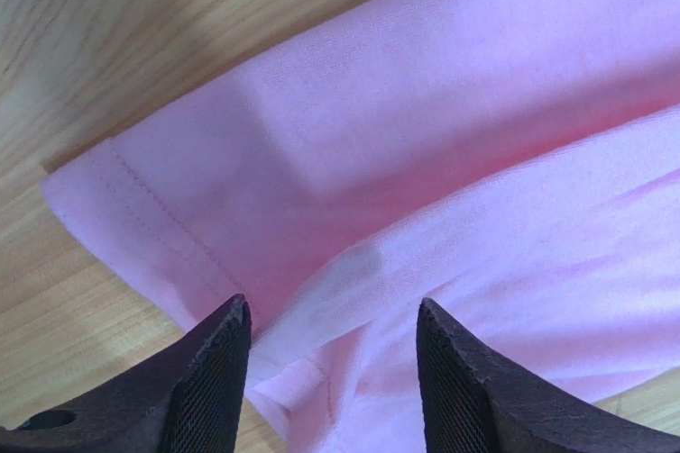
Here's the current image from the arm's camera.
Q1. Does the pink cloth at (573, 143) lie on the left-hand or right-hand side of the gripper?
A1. right

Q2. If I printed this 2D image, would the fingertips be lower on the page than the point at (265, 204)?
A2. yes

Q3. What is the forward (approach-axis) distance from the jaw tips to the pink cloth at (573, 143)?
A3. 0.051 metres

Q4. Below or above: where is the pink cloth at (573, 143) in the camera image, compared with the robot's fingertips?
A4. above

